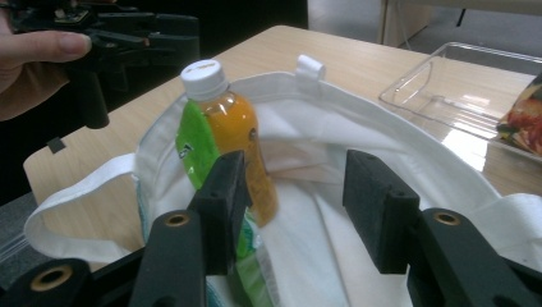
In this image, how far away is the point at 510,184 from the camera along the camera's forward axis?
0.895 ft

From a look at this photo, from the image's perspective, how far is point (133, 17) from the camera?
25.9 cm

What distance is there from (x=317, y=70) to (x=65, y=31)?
203mm

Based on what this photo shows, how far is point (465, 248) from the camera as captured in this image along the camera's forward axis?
5.7cm

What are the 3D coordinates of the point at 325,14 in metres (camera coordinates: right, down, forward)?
(0.446, -1.145, 2.272)

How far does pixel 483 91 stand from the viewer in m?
0.38

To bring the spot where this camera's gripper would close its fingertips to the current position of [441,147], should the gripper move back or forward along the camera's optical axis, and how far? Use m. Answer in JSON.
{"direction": "forward", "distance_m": 0.069}

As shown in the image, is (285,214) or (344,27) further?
(344,27)

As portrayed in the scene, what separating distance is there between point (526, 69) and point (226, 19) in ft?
4.33

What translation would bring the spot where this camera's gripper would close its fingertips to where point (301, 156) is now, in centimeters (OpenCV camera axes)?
(2.3, -0.4, 18.1)

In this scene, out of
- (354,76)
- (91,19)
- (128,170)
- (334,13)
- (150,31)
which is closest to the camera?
(128,170)

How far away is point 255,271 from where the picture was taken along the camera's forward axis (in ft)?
0.50

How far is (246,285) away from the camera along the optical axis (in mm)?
154

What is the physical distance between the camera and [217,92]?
0.20 metres

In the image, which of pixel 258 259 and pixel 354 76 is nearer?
pixel 258 259

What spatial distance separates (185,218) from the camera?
0.07m

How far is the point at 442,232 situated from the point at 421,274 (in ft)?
0.04

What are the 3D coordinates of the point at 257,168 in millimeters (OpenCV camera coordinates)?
(-12, 12, 244)

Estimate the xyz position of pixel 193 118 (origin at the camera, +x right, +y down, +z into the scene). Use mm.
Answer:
(-50, -23, 179)

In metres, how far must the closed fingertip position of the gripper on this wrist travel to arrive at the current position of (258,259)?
0.06

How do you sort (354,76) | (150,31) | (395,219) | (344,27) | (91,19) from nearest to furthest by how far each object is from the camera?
(395,219) < (91,19) < (150,31) < (354,76) < (344,27)

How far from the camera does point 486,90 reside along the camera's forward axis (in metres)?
0.38

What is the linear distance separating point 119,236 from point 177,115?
0.15 metres

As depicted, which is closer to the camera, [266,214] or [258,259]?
[258,259]

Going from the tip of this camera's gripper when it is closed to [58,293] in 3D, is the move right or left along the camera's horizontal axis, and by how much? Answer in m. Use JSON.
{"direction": "left", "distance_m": 0.047}

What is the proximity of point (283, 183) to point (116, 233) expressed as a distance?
195 mm

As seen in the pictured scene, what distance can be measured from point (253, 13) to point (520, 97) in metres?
1.42
